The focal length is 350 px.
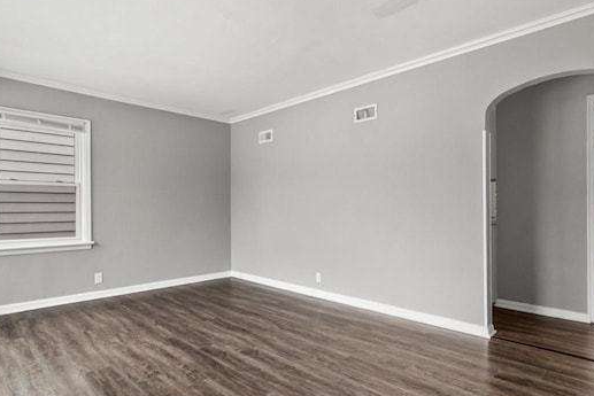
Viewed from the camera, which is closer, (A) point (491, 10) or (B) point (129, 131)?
(A) point (491, 10)

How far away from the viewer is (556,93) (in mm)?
3914

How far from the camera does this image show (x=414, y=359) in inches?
109

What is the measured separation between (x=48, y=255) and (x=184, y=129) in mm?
2589

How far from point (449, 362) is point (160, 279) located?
4185 millimetres

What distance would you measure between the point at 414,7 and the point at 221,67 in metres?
2.12

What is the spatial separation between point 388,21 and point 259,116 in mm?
3097

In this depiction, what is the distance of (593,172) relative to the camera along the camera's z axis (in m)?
3.64

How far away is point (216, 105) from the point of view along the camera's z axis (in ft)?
17.9

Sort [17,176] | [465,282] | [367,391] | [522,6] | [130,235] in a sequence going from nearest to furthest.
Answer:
[367,391]
[522,6]
[465,282]
[17,176]
[130,235]

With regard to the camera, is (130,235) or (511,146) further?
(130,235)

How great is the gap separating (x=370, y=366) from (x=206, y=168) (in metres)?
4.28

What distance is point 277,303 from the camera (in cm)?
447

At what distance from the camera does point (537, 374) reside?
250 centimetres

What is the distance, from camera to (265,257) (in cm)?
557

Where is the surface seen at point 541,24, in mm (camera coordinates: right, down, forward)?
(2037, -1441, 3006)

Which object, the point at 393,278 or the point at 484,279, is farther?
the point at 393,278

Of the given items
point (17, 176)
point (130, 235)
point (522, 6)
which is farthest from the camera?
point (130, 235)

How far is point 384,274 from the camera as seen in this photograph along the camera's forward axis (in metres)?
4.04

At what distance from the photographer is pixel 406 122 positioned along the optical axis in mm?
3895

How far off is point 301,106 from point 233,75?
3.92 ft

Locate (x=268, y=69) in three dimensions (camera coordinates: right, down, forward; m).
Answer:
(-0.33, -1.45, 4.07)

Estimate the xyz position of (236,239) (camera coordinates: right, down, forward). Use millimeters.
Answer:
(-1059, 724, 6142)
